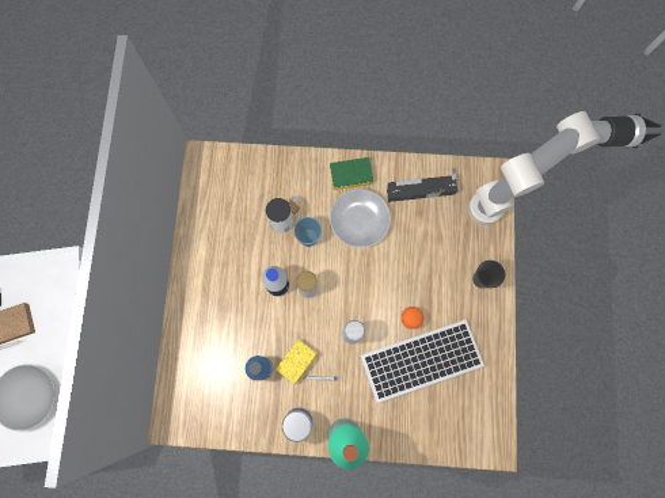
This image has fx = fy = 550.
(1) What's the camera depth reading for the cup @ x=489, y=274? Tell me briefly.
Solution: Estimated at 152 cm.
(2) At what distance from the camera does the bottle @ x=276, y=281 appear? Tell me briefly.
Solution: Approximately 136 cm.
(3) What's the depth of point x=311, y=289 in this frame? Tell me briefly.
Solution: Approximately 137 cm.
